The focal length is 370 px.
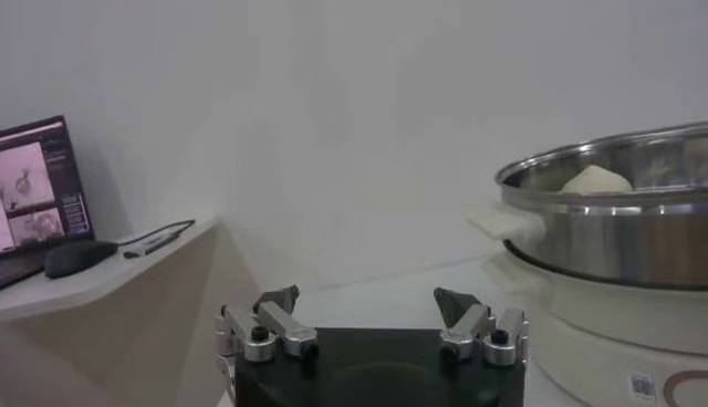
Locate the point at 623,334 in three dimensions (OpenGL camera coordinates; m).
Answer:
(0.221, -0.107, -0.297)

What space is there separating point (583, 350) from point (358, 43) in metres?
0.578

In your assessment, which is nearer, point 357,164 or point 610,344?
point 610,344

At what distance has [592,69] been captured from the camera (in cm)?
63.7

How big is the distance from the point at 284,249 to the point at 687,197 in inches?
25.38

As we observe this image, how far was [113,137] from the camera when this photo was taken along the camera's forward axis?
737 millimetres

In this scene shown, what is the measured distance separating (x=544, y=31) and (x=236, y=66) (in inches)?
22.17

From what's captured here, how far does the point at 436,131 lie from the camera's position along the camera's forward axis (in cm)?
68.5

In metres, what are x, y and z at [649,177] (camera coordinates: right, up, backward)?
(0.365, 0.034, -0.446)

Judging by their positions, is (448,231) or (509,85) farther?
(448,231)

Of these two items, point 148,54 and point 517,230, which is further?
point 148,54

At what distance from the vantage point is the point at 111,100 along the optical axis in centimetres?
72.1

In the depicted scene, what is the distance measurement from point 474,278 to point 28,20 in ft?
3.216

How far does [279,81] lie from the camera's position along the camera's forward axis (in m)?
0.688

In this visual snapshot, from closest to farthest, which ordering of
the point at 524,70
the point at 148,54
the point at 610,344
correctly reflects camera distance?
the point at 610,344, the point at 524,70, the point at 148,54

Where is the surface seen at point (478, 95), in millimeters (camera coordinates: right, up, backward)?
(225, 200, -665)

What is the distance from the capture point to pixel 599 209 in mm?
277

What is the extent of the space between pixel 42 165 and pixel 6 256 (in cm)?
20.4

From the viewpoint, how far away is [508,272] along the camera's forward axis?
0.379m

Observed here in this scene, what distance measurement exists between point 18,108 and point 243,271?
567 mm

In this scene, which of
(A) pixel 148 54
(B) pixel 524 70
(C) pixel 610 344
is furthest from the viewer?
(A) pixel 148 54

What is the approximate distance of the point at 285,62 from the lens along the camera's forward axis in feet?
2.230

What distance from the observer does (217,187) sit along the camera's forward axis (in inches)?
29.25
